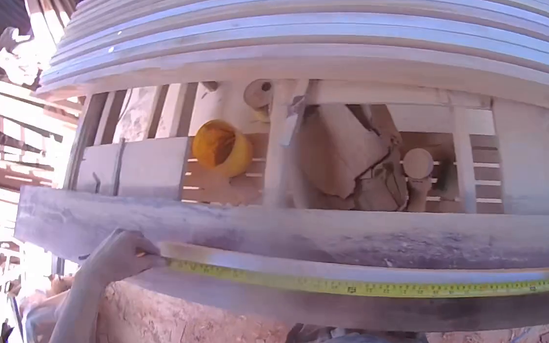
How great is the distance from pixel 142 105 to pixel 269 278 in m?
1.93

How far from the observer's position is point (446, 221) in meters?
0.49

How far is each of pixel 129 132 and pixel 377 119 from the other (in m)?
1.68

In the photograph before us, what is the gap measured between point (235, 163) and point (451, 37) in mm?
760

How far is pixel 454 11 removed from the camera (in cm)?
45.7

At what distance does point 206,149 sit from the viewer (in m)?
1.00

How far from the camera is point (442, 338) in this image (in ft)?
3.35

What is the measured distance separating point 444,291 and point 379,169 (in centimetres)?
57.2

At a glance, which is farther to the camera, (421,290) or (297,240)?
(297,240)

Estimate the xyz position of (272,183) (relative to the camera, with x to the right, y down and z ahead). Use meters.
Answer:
(-0.005, 0.028, 0.674)

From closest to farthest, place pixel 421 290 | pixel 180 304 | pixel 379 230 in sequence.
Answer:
pixel 421 290 < pixel 379 230 < pixel 180 304

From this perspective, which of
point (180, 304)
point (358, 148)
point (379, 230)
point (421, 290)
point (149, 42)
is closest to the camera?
point (421, 290)

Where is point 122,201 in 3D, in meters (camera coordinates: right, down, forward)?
(-0.398, 0.075, 0.711)

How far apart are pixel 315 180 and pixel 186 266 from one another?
568mm

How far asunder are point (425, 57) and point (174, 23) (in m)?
0.64

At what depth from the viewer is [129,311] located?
153.8 centimetres

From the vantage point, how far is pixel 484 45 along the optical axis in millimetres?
500

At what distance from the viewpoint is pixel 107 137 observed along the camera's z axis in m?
0.91

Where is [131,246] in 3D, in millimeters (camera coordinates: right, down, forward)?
(-228, 116, 427)

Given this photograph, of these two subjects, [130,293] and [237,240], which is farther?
[130,293]

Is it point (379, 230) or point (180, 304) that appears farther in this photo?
point (180, 304)

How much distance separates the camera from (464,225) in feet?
1.57

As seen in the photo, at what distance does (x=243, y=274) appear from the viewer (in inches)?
17.50
